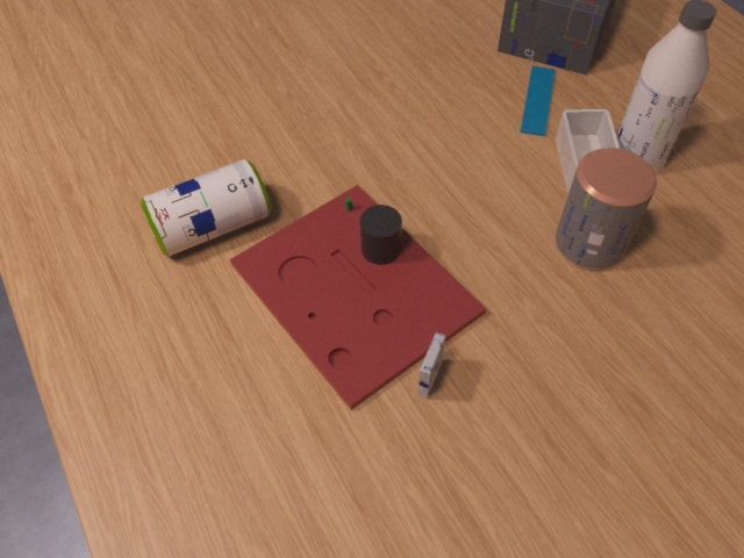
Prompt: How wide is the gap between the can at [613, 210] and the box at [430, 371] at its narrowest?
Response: Roughly 7 inches.

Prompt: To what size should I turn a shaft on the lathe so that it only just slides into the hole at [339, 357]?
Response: Roughly 1 inch.

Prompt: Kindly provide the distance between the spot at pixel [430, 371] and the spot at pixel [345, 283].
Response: Roughly 6 inches.

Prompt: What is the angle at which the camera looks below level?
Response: Roughly 55 deg.

